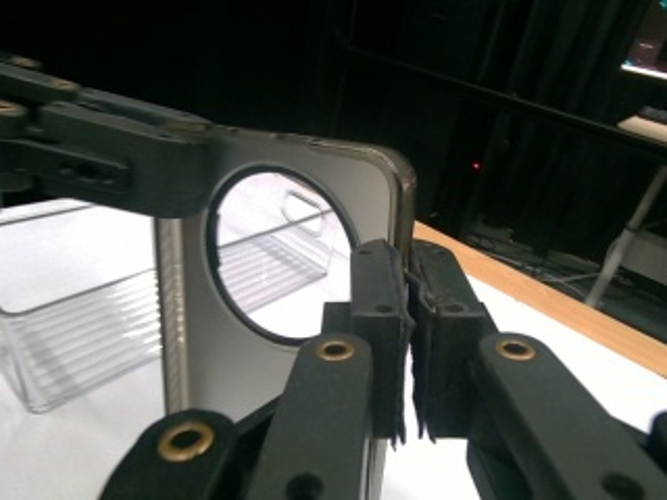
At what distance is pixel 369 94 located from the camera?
1.509 m

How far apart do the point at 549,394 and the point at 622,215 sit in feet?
7.024

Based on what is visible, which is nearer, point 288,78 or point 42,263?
point 42,263

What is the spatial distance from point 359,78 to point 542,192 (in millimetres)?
1044

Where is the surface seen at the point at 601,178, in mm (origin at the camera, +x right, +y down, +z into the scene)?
(1122, -302, 1828)

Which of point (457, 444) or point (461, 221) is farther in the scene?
point (461, 221)

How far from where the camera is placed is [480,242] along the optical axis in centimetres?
204.7

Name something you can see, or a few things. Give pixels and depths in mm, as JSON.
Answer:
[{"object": "case", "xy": [192, 344], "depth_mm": 154}]

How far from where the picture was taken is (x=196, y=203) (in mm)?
131

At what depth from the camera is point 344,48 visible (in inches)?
52.88

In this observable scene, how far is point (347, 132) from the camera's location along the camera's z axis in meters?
1.555

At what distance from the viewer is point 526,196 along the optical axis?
2.032 meters

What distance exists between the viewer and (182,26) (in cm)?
103.4

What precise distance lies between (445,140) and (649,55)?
65.0cm

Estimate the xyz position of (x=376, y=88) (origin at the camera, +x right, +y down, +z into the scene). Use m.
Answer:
(0.144, -0.540, 1.505)

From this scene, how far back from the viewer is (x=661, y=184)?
1332mm

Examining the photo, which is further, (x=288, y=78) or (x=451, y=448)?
(x=288, y=78)

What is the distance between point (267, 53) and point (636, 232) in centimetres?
129.3
